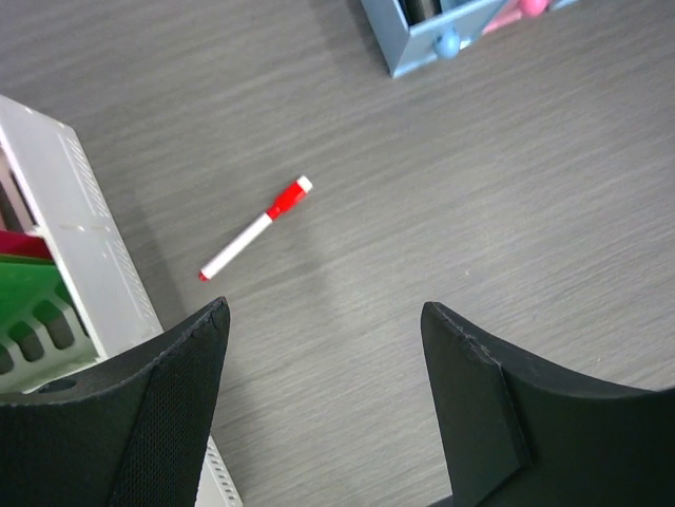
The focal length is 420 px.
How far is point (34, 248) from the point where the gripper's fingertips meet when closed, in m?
0.185

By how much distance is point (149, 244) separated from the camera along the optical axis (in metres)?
0.318

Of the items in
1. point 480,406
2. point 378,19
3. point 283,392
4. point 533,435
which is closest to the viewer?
point 533,435

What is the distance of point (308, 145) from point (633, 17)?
296 millimetres

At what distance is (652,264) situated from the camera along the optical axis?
359 millimetres

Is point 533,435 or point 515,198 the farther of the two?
point 515,198

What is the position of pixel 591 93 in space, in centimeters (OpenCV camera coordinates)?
(21.4, -13.7, 34.6)

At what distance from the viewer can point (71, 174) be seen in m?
0.277

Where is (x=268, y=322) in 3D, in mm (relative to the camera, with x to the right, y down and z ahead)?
(-56, 53, 330)

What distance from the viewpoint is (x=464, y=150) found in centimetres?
33.8

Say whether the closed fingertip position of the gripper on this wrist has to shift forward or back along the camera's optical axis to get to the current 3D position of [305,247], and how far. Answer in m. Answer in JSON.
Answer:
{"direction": "forward", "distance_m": 0.181}

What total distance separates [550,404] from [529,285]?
31.3cm

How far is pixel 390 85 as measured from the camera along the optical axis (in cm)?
33.0

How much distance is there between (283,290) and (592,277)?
26.4 cm

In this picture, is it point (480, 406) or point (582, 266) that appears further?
point (582, 266)

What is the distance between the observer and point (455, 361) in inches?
4.34

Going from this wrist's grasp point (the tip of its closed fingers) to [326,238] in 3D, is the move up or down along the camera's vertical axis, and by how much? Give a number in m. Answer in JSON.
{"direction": "up", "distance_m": 0.032}

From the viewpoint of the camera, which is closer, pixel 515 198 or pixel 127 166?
pixel 127 166

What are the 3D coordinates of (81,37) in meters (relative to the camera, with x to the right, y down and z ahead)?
(-0.192, -0.163, 0.306)

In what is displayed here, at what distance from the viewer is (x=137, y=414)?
0.077 m

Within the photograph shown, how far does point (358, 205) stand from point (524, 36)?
19.7cm

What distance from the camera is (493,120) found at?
0.339 m

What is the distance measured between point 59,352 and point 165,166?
0.532 feet

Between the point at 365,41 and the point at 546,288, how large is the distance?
0.830 feet

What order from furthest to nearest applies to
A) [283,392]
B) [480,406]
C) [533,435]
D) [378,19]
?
[283,392]
[378,19]
[480,406]
[533,435]

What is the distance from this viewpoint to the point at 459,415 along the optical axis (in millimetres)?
107

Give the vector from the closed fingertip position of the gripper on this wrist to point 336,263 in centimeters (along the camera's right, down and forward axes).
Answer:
(0.2, -1.2, 18.3)
